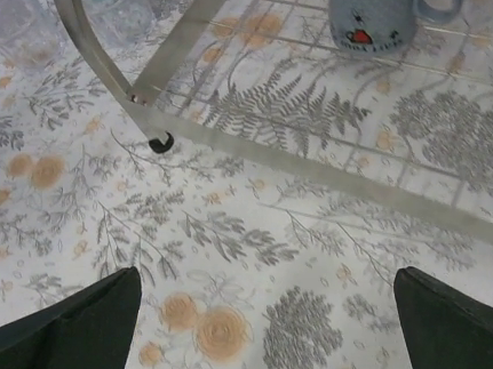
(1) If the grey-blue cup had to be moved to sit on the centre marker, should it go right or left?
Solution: left
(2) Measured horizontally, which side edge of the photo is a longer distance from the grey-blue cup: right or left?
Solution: left
